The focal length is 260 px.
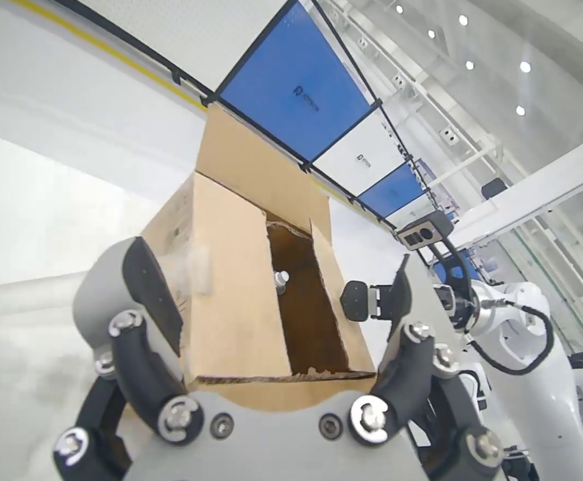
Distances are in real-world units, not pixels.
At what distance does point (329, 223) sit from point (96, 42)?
2011 millimetres

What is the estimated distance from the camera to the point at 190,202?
281mm

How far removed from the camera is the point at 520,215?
486.1cm

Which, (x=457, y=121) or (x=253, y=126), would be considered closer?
(x=253, y=126)

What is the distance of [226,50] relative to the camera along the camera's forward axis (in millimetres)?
1897

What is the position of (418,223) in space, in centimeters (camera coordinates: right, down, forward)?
(17.4, -2.3, 36.3)

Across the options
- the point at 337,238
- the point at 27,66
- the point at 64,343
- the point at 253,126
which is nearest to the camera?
the point at 64,343

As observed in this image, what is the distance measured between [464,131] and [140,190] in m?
6.70

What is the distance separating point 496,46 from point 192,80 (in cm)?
619.7

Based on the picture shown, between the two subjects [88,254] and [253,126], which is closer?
[88,254]

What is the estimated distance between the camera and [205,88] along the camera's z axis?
81.38 inches

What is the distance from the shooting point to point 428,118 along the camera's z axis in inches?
229.61

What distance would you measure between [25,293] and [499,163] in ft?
23.46

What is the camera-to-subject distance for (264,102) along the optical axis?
7.761ft

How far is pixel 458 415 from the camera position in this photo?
7.0 cm

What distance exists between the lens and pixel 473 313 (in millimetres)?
343

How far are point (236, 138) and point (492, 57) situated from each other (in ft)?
23.78

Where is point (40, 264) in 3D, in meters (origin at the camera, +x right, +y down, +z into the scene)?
(-0.287, 0.027, 0.267)

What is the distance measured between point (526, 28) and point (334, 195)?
15.712 ft

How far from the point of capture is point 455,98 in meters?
5.91

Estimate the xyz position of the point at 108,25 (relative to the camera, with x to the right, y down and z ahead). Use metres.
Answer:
(-1.173, -1.385, 1.512)

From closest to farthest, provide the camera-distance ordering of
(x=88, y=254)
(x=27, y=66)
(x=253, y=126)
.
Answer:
(x=88, y=254), (x=27, y=66), (x=253, y=126)
